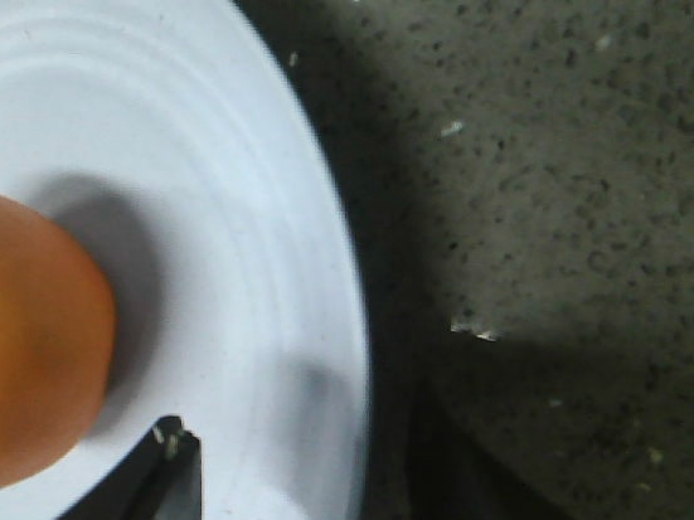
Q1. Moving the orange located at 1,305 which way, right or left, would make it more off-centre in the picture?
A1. left

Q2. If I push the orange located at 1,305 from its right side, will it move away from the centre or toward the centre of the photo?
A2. away from the centre

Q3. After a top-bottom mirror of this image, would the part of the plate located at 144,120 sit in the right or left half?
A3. left

